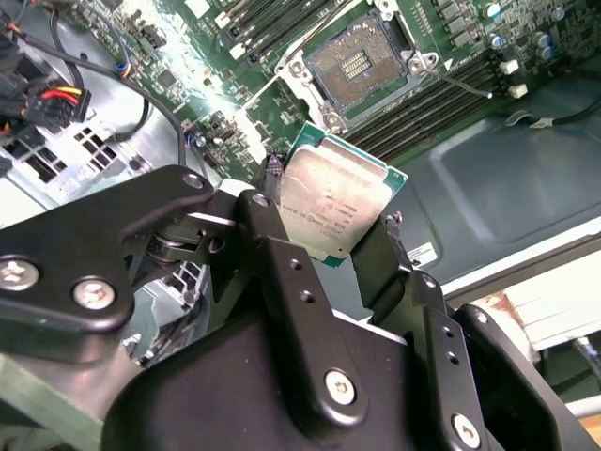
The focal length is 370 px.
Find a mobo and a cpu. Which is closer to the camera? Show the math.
Mobo: pixel (226, 55), depth ≈ 26.8 cm
Cpu: pixel (338, 188), depth ≈ 14.5 cm
Comparison: 14.5 < 26.8
Answer: cpu
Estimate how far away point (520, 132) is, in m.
0.260
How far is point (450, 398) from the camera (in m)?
0.074
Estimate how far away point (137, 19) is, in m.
0.255
